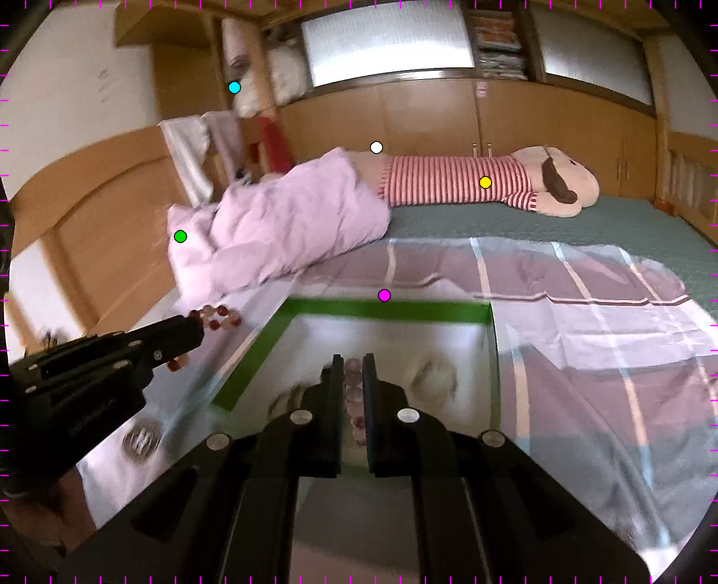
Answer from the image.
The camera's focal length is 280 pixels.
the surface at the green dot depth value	0.564 meters.
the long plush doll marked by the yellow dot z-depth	0.778 meters.
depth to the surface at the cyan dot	1.021 meters.
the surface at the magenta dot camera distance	0.478 meters.
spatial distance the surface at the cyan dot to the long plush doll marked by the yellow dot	1.270 meters.
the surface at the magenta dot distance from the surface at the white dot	0.820 meters.
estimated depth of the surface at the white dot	1.031 meters.
